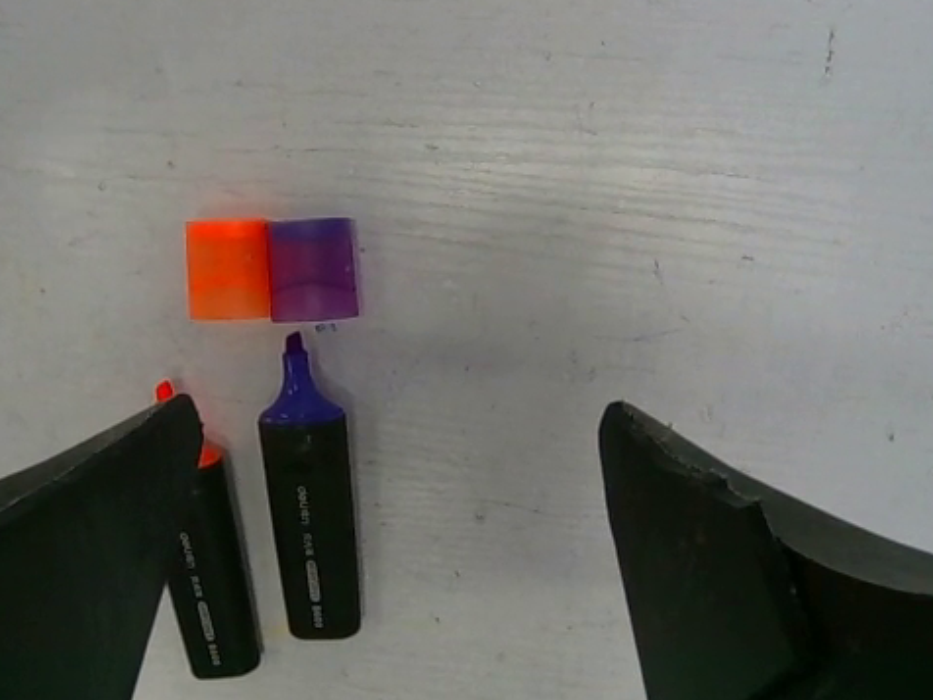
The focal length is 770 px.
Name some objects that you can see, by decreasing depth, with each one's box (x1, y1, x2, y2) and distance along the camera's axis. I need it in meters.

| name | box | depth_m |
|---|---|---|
| orange highlighter | [169, 437, 261, 678] | 0.247 |
| purple highlighter | [259, 333, 361, 639] | 0.232 |
| orange marker cap | [184, 220, 270, 320] | 0.232 |
| purple marker cap | [267, 218, 359, 322] | 0.228 |

